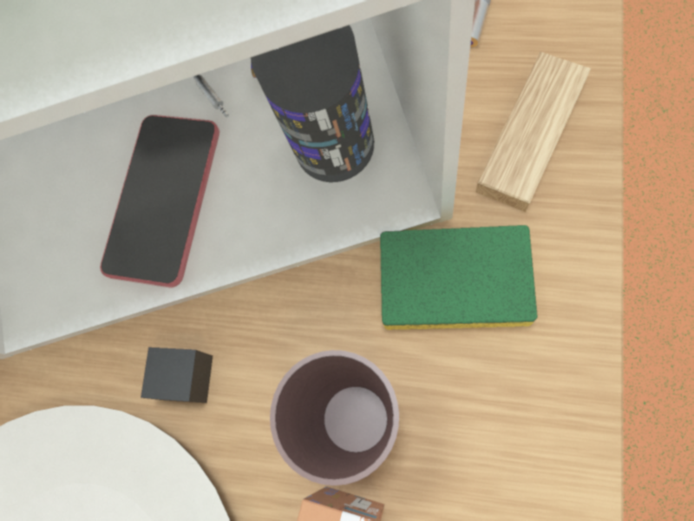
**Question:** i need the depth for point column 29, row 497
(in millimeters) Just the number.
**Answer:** 451

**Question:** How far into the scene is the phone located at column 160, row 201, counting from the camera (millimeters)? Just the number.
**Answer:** 489

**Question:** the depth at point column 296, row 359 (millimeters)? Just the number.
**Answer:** 457

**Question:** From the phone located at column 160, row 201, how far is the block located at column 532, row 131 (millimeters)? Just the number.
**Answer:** 299

